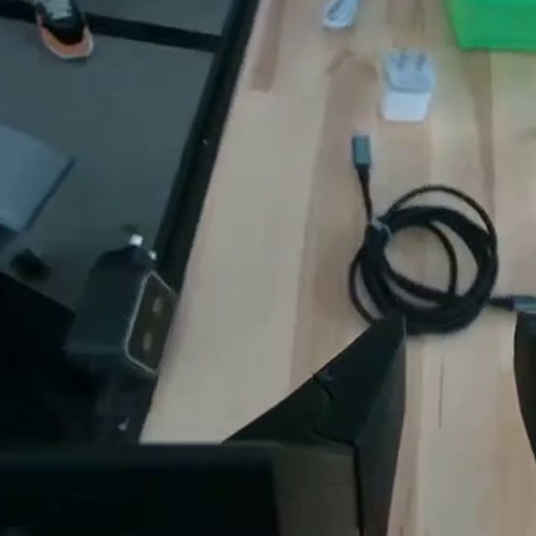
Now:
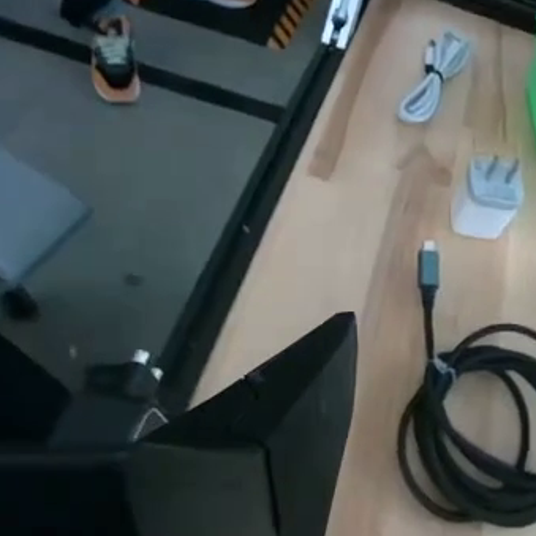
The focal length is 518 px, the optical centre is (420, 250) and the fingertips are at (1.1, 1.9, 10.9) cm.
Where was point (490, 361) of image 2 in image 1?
[420, 216]
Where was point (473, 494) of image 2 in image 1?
[413, 313]
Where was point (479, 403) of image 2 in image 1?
[414, 250]
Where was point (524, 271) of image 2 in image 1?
[445, 142]
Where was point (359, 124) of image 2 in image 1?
[289, 38]
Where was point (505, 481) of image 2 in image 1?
[439, 302]
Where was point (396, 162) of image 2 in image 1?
[326, 67]
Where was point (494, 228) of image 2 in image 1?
[418, 111]
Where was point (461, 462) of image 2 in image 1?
[401, 293]
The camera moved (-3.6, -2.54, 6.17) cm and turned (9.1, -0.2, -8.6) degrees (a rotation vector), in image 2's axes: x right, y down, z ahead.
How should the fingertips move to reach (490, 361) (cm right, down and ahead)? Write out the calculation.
In image 1: (420, 216)
Lens distortion: small
Corrected for the turn = (420, 216) rotated by (-9.1, 0.2, 8.6) degrees = (421, 299)
Shift in x = 421 − 490 = -69 px
Pixels from centre = 421 − 420 = 1 px
Depth = (focal length × move right − pixels from centre × move ahead) / shift = (518 × (-3.6) − 1 × 6.17) / (-69) = (-1864.8 − 6.17) / (-69) = -1870.97 / (-69) = 27.1 cm
Right of the camera = (x − centre x) × depth / focal length = (490 − 420) × 27.1 / 518 = 3.7 cm
Down from the camera = (y − centre y) × depth / focal length = (361 − 250) × 27.1 / 518 = 5.8 cm
From the fingertips = (right, down, depth) − fingertips = (3.7, 5.8, 27.1) − (1.1, 1.9, 10.9) = (2.6, 3.9, 16.2) cm
Between the fingers? no
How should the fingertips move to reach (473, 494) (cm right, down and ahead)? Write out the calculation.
In image 1: (413, 313)
Lens distortion: small
Corrected for the turn = (413, 313) rotated by (-9.1, 0.2, 8.6) degrees = (399, 397)
Shift in y = 397 − 494 = -97 px
Pixels from centre = 397 − 250 = 147 px
Depth = (focal length × move down − pixels from centre × move ahead) / shift = (518 × (-2.54) − 147 × 6.17) / (-97) = (-1315.72 − 906.99) / (-97) = -2222.71 / (-97) = 22.9 cm
Right of the camera = (x − centre x) × depth / focal length = (473 − 420) × 22.9 / 518 = 2.3 cm
Down from the camera = (y − centre y) × depth / focal length = (494 − 250) × 22.9 / 518 = 10.8 cm
From the fingertips = (right, down, depth) − fingertips = (2.3, 10.8, 22.9) − (1.1, 1.9, 10.9) = (1.2, 8.9, 12.0) cm
Between the fingers? no
